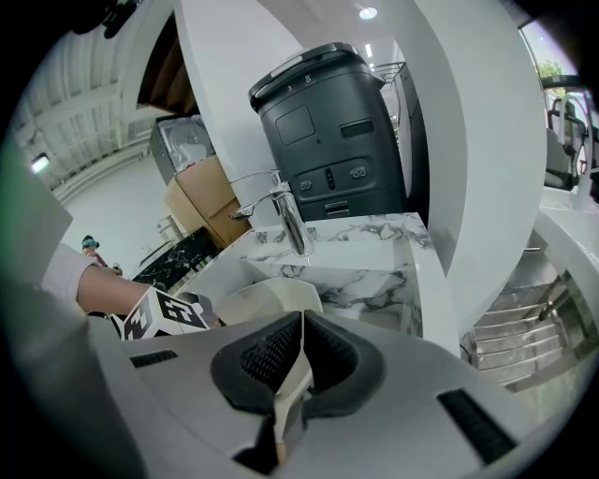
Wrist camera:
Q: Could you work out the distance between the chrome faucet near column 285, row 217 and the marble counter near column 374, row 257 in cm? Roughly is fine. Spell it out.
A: Seventeen centimetres.
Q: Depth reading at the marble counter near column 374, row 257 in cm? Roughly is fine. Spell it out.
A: Twenty-two centimetres.
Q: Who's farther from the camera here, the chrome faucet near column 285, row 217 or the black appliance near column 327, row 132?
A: The black appliance.
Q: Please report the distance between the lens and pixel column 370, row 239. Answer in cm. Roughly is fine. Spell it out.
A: Twenty-six centimetres.
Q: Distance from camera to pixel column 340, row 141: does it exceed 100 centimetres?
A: No.
